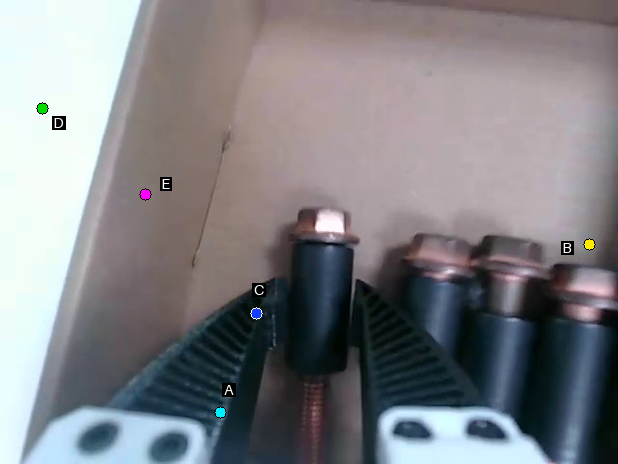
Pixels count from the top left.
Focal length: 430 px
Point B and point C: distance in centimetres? about 10.9 cm
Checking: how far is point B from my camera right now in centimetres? about 14.1 cm
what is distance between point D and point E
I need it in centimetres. about 8.9 cm
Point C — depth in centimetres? about 11.7 cm
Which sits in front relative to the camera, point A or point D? point A
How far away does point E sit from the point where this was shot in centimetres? about 12.7 cm
